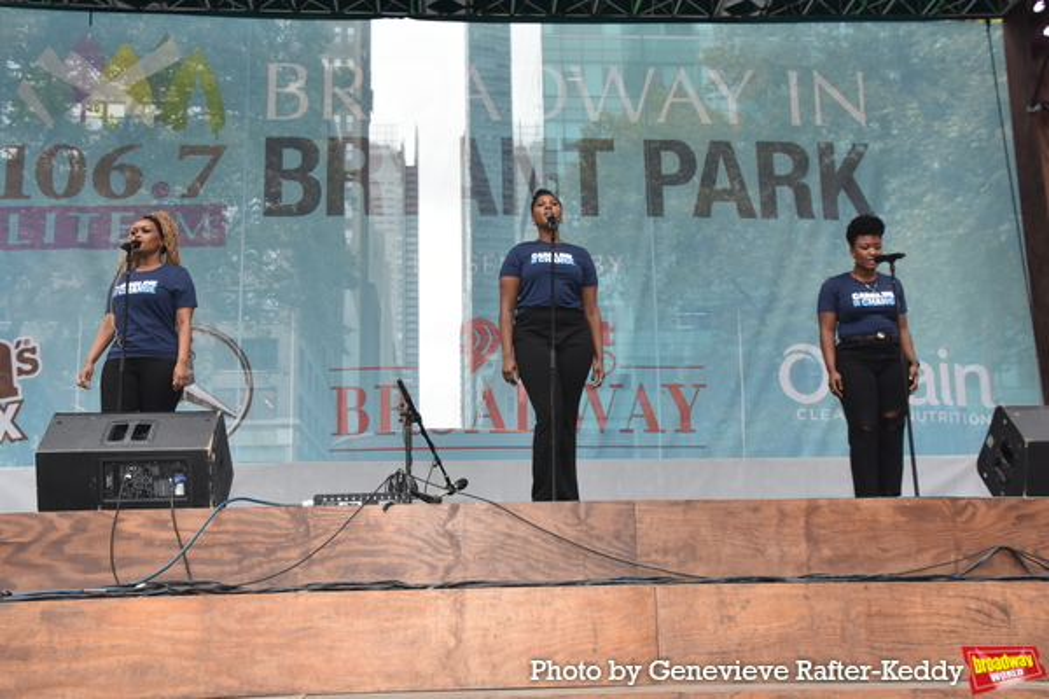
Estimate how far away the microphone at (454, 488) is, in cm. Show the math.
Edges: (439, 496), (467, 480)
Real size across the line of sight ≈ 10.0 cm
Size in the image = √((467 - 439)² + (496 - 480)²) = 32 px
Focal length ≈ 1050 px
Distance from the camera = focal length × real size / size in the image = 1050 × 10.0 / 32 = 328.1 cm
